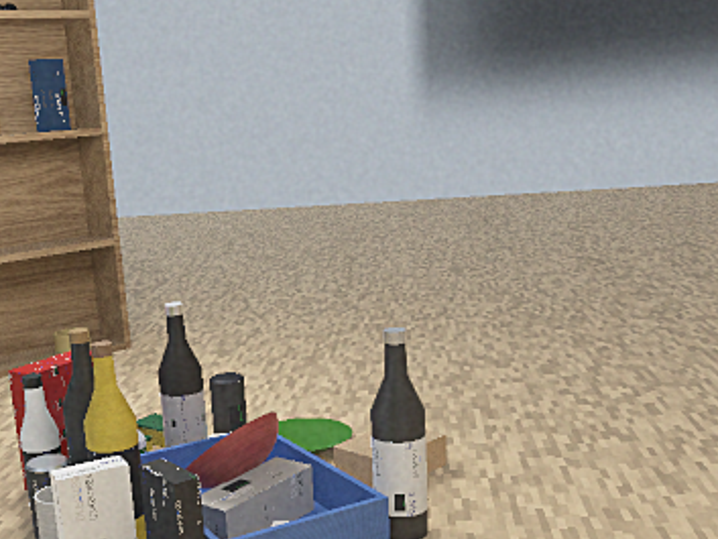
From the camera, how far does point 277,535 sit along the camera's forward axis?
1195 millimetres

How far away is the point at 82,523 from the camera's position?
1.156 m

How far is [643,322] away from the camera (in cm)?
252.9

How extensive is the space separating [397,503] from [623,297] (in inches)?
67.06

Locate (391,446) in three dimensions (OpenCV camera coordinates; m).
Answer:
(0.045, 0.244, 1.286)

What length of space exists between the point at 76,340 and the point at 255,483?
0.345 m

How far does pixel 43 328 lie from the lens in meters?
2.480

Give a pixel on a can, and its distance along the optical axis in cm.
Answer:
[228,401], 171.9 cm

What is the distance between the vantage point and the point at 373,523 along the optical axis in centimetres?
127.8

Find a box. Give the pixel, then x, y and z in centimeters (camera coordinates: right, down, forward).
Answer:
(96,525), at (-34.0, 33.3, 116.6)

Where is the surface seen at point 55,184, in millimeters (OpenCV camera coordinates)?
(-816, -233, 2473)

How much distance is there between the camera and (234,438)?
130.7 cm

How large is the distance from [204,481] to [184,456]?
0.198 meters

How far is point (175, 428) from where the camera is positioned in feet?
5.077

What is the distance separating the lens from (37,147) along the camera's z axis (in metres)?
2.430
